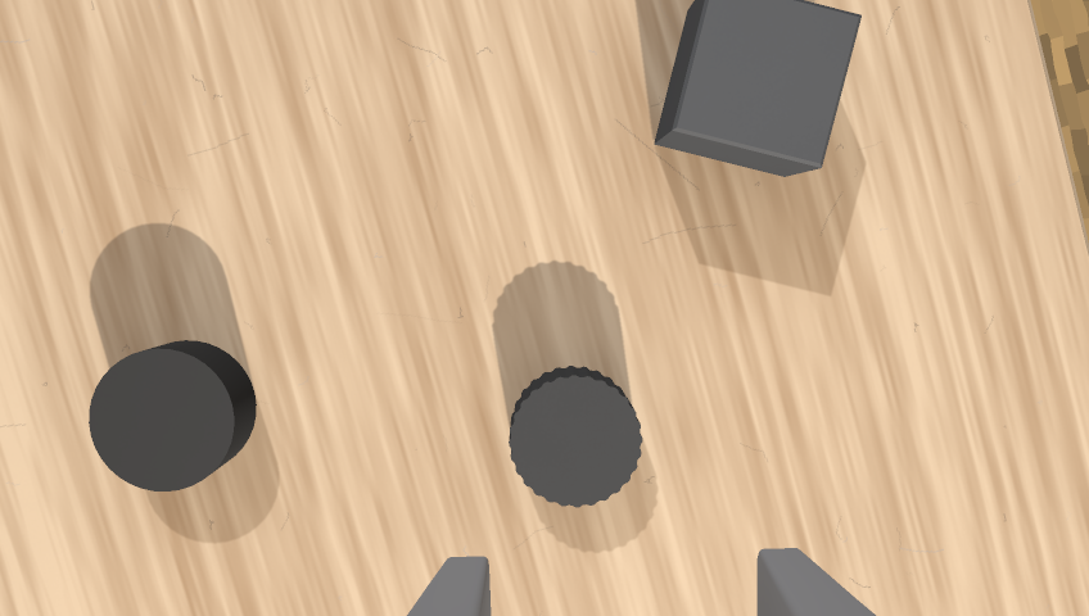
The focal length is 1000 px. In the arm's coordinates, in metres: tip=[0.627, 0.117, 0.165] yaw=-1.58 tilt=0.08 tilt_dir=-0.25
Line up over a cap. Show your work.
Cap: pixel (574, 436)
Where the gripper would land: (586, 449)
Error right in the image ≈ -0.003 m
Error up in the image ≈ 0.004 m
Image right, in the arm's axes = (cos(yaw), sin(yaw)) = (cos(-1.58), sin(-1.58)) = (-0.009, -1.000)
Image up, in the arm's axes = (-sin(yaw), cos(yaw)) = (1.000, -0.009)
Move = error right · image right + error up · image up = -0.003 · (-0.009, -1.000) + 0.004 · (1.000, -0.009) = (0.004, 0.003) m
Target = tip + move = (0.627, 0.117) + (0.004, 0.003) = (0.631, 0.120) m
Distance to move = √(0.004² + 0.003²) = 0.005 m
Lined up before the move (within 0.02 m)? 0.005 < 0.02, so yes
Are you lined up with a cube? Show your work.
Cube: pixel (758, 82)
Where the gripper would land: (586, 449)
Error right in the image ≈ 0.043 m
Error up in the image ≈ 0.092 m
Image right, in the arm's axes = (cos(yaw), sin(yaw)) = (cos(-1.58), sin(-1.58)) = (-0.009, -1.000)
Image up, in the arm's axes = (-sin(yaw), cos(yaw)) = (1.000, -0.009)
Move = error right · image right + error up · image up = 0.043 · (-0.009, -1.000) + 0.092 · (1.000, -0.009) = (0.092, -0.044) m
Target = tip + move = (0.627, 0.117) + (0.092, -0.044) = (0.719, 0.073) m
Distance to move = √(0.092² + (-0.044)²) = 0.102 m
Lined up (within 0.02 m)? 0.102 ≥ 0.02, so no
